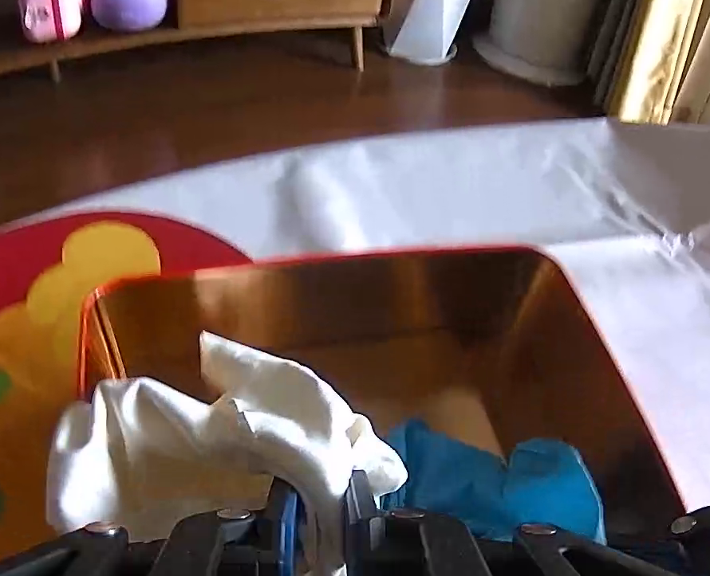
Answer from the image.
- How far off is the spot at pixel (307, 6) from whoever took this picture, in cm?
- 132 cm
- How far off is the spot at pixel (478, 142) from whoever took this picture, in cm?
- 40 cm
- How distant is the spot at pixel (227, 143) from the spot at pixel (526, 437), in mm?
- 1106 mm
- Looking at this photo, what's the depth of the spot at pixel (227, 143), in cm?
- 122 cm
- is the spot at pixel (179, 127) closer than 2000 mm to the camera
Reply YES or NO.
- YES
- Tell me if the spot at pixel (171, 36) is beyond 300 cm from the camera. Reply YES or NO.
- NO
